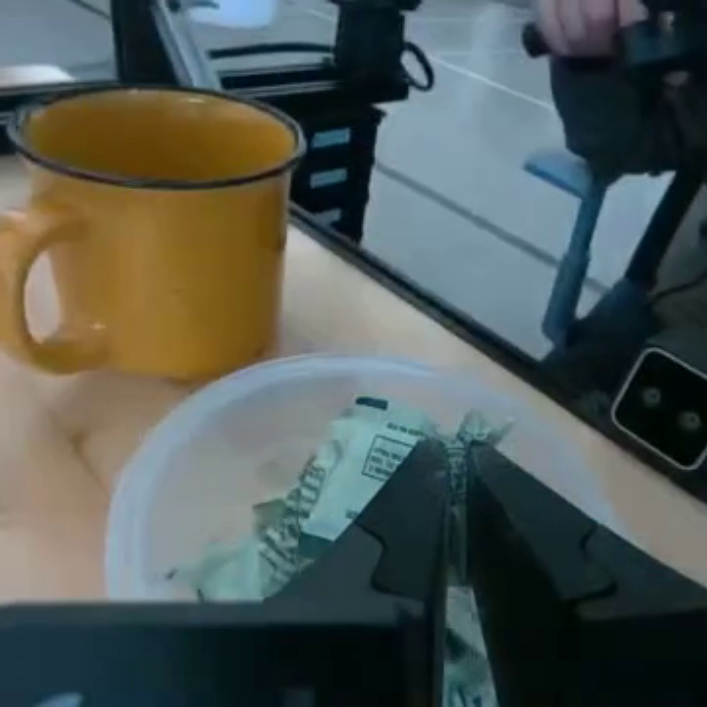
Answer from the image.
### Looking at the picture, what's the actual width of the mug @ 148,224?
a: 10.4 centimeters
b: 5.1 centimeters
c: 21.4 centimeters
a

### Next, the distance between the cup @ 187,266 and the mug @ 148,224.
2.2 centimeters

